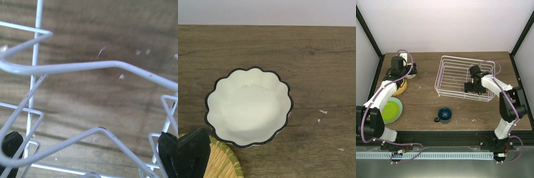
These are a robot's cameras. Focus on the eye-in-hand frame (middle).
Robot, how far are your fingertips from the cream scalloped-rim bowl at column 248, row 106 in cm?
23.7

